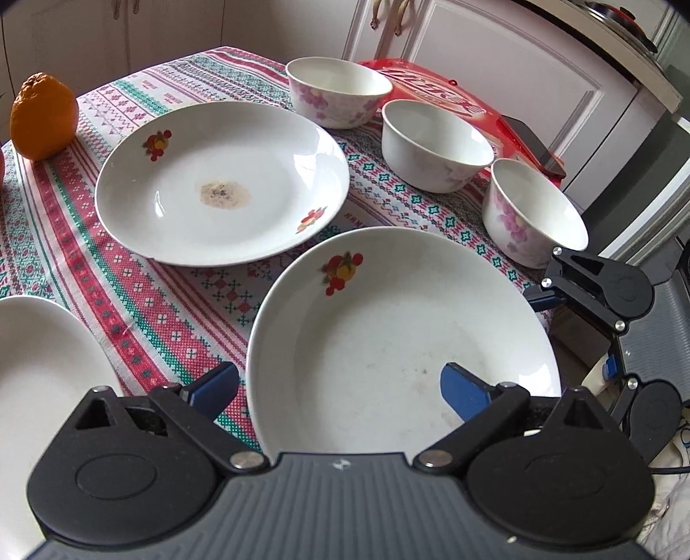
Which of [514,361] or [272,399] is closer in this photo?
[272,399]

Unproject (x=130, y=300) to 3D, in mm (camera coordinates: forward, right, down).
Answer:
(160, -125, 7)

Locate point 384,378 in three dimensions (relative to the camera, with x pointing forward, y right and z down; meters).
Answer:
(0.168, 0.023, 0.048)

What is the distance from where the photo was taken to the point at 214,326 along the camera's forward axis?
166 mm

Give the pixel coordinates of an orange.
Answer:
[43,116]

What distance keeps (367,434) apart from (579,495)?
0.392 feet

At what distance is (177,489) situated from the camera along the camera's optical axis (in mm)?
46

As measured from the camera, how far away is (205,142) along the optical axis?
0.23 m

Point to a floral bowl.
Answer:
[340, 92]

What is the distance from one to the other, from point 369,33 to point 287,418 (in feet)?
2.78

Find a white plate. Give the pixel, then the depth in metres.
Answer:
(401,336), 0.183 metres

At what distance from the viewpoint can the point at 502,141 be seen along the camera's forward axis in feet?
1.43

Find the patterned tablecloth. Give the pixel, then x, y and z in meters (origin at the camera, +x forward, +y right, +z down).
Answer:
(142,301), at (0.163, -0.117, 0.008)

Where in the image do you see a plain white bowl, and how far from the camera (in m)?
(435,144), 0.291 m

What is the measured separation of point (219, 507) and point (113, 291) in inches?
6.64

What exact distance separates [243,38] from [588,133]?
41.87 inches

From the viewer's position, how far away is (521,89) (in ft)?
1.74

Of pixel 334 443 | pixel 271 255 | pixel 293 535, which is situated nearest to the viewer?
pixel 293 535

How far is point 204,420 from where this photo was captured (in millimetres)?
72

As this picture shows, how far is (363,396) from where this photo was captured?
0.527 ft

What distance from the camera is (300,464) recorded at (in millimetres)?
55

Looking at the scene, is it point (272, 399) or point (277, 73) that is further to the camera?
point (277, 73)
